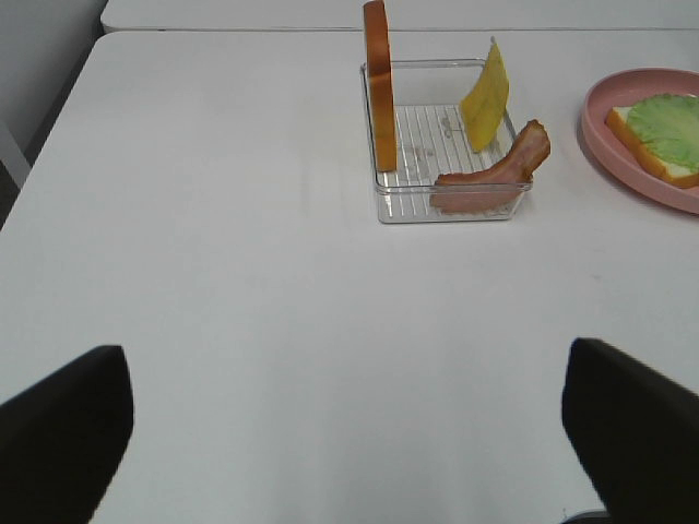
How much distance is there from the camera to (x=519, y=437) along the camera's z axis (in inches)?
14.20

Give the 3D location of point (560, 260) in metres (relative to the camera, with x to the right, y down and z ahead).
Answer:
(0.181, 0.019, 0.460)

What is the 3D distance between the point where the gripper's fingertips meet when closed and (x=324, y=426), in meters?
0.26

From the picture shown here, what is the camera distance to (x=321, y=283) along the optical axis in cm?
43.9

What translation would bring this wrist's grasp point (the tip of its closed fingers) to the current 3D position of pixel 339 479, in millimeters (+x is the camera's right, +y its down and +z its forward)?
(-5, 120, 220)

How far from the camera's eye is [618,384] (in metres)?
0.10

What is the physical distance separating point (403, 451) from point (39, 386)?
295 mm

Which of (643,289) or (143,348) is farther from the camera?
(643,289)

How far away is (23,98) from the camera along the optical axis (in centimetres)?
59.4

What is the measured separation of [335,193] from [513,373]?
22.4 centimetres

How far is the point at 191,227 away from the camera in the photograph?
47.6cm

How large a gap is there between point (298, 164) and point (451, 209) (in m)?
0.16

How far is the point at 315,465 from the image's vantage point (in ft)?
1.14

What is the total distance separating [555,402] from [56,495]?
0.35 meters

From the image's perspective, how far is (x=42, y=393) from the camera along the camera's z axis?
0.09 m

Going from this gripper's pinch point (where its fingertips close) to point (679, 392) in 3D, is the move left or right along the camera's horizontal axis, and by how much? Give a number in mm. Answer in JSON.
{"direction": "right", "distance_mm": 57}

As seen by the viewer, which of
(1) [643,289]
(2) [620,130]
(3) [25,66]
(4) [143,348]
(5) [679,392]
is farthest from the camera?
(3) [25,66]

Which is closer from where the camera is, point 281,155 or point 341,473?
point 341,473

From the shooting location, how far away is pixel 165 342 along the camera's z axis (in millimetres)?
402

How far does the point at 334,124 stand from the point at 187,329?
272 mm

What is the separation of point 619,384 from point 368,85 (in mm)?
399

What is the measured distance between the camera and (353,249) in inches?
18.22

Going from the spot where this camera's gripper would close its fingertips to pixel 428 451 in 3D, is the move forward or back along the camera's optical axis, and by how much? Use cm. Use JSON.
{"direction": "forward", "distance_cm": 23.3}

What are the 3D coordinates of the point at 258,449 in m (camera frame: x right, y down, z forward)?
(-0.058, 0.137, 0.353)

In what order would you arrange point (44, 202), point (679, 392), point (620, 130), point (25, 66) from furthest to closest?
point (25, 66), point (620, 130), point (44, 202), point (679, 392)

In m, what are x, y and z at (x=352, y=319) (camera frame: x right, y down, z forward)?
(0.004, 0.063, 0.418)
